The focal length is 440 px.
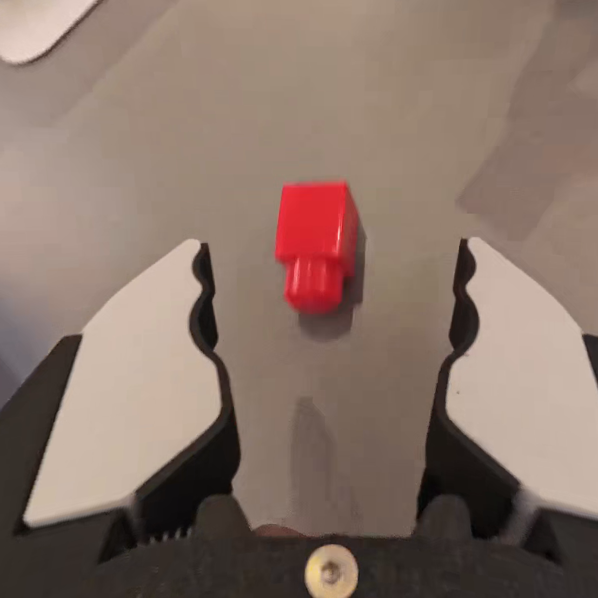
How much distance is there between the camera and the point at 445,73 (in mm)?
234

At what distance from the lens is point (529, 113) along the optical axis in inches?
8.33

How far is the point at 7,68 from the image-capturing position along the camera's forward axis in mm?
358

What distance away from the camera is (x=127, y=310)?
99mm

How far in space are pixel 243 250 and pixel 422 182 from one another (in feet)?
0.336

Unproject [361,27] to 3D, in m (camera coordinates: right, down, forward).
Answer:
(0.042, -0.173, 0.264)

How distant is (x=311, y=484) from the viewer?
19.4 centimetres

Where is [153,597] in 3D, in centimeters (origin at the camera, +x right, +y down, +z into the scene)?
(-1.5, 3.2, 5.1)

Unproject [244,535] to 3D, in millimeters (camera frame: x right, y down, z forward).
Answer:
(-6, 30, 59)

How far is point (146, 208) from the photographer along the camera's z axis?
0.270 meters

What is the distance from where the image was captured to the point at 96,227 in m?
0.277

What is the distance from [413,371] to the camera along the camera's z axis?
19.3cm

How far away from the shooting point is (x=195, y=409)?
76 mm
